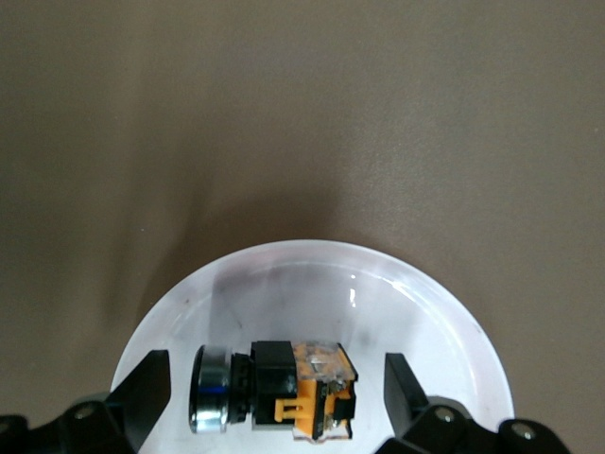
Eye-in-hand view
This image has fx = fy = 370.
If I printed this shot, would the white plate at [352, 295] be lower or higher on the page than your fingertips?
In the shot, the white plate at [352, 295] appears higher than the fingertips.

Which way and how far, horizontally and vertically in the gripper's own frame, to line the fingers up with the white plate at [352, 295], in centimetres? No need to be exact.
It's 3 centimetres right and 3 centimetres up in the gripper's frame.

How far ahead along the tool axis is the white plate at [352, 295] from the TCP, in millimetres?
12 millimetres along the approach axis.

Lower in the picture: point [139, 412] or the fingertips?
Point [139, 412] is lower in the picture.

